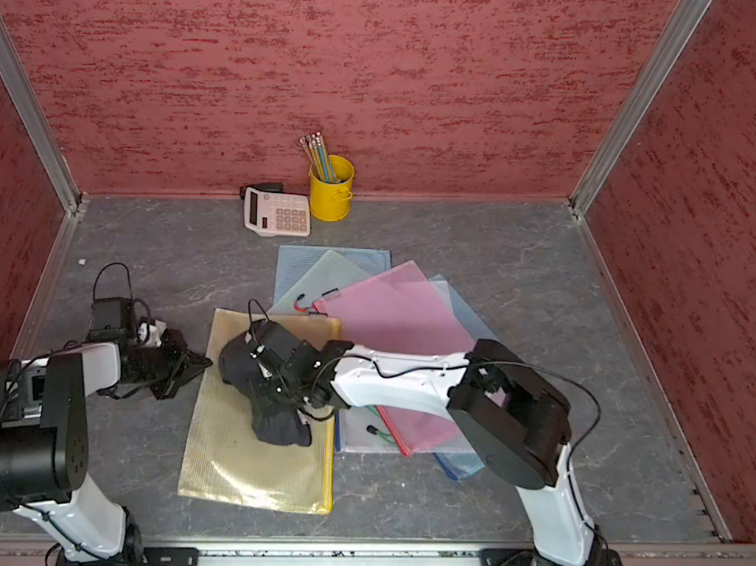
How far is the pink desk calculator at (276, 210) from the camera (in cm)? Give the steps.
Actual size: about 15.0 cm
Edges: (243, 210), (309, 210)
Size in the image = 309 - 243 = 66 px
Focal length: about 530 px
Distance from the camera = focal length * actual size / size in the image = 530 * 15.0 / 66 = 120.5 cm
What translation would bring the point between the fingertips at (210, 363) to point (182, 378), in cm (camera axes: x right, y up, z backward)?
-3.2, -0.9, 7.6
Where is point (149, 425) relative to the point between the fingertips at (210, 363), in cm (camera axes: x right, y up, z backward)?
-9.3, -9.4, 4.7
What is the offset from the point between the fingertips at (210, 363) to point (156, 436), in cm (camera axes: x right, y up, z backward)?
-7.9, -10.9, 5.8
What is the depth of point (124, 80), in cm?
102.3
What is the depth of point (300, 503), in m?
0.814
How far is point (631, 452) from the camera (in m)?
0.881
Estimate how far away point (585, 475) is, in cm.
85.2
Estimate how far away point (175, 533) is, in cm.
79.3
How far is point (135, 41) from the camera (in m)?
0.959
